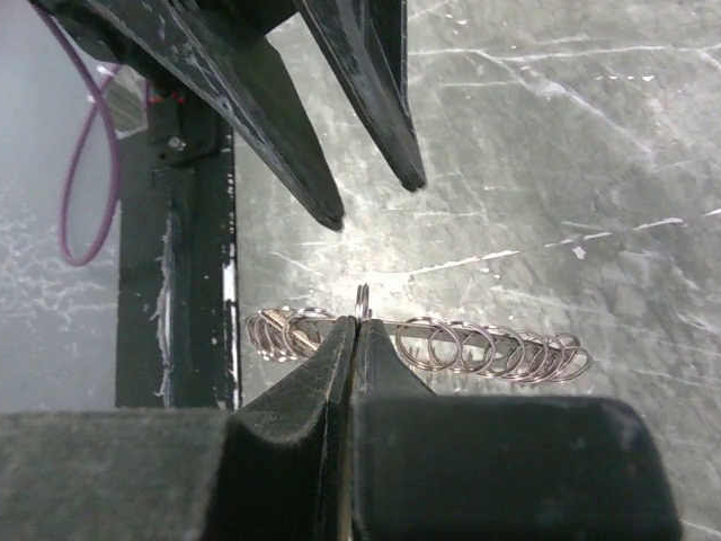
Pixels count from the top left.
Query: Range to the spot at pixel column 236, row 224?
Result: The spot at pixel column 236, row 224 is at a depth of 41.2 centimeters.
Query: Estimate how far the spot at pixel column 365, row 179 lies from the spot at pixel column 495, row 135 in the physical scene.
Result: Measured point to point, the spot at pixel column 495, row 135 and the spot at pixel column 365, row 179 are 10.1 centimeters apart.
Query: Identify whichever of the spot at pixel column 365, row 179 and the spot at pixel column 601, row 283 lies farther from the camera.
Result: Depth comparison of the spot at pixel column 365, row 179 and the spot at pixel column 601, row 283: the farther is the spot at pixel column 365, row 179.
Query: Pick the nearer of the spot at pixel column 130, row 54 and the spot at pixel column 629, row 285.
Result: Weighing the spot at pixel column 130, row 54 against the spot at pixel column 629, row 285 for camera distance, the nearer is the spot at pixel column 629, row 285.
